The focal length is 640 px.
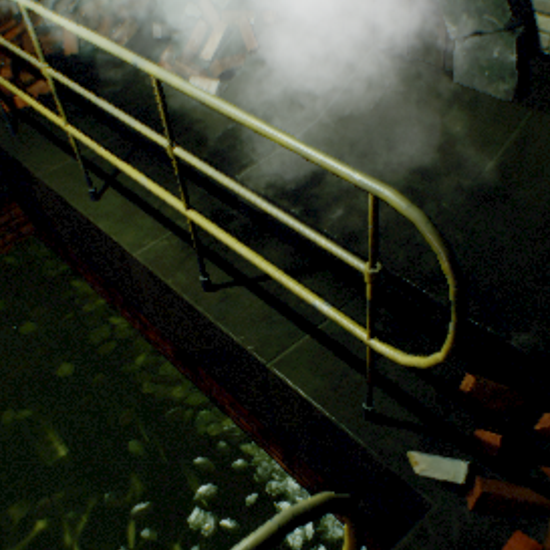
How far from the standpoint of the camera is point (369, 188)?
2077 mm

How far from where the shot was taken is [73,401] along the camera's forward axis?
7.59 m

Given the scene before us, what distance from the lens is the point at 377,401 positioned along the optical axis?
9.93ft

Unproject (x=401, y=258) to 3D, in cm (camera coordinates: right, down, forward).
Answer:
(70, -7, 356)

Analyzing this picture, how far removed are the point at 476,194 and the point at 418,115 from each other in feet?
2.43

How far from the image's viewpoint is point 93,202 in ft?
14.5

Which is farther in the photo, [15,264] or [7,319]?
[7,319]

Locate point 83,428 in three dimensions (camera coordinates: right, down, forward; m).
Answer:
(-2.40, 1.94, 7.92)

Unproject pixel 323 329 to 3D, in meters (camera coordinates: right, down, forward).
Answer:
(0.25, 0.30, 3.40)

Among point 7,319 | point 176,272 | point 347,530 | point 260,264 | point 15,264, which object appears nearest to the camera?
point 347,530

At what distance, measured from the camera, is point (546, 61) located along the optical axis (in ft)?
12.4

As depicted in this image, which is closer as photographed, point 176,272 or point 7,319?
point 176,272

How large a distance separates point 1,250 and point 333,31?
3.56 m

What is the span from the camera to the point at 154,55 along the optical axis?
5.56 m

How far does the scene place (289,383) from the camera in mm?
3155

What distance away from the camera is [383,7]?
4508mm

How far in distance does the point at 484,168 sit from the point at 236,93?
2.00m

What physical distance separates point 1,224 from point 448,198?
410cm

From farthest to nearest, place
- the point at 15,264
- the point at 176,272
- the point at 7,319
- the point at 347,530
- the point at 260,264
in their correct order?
the point at 7,319
the point at 15,264
the point at 176,272
the point at 260,264
the point at 347,530

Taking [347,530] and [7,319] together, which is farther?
[7,319]

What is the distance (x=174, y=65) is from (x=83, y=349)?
3501 mm

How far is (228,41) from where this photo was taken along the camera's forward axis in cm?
532

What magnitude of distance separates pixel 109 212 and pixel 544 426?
2960mm
